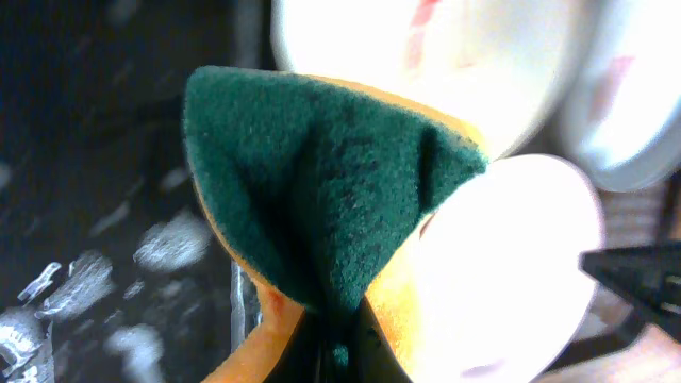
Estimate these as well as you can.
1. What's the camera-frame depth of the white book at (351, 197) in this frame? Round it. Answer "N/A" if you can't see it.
N/A
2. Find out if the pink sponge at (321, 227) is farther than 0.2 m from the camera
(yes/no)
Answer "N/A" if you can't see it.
N/A
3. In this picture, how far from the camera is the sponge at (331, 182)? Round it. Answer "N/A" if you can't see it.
0.08 m.
